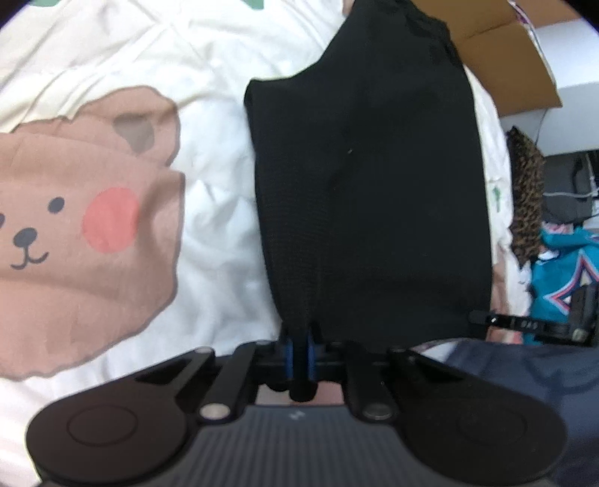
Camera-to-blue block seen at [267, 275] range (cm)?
No blue block in view.
Looking at this photo, what's the depth of the cream bedsheet seen at [210, 75] (cm)?
17.5 cm.
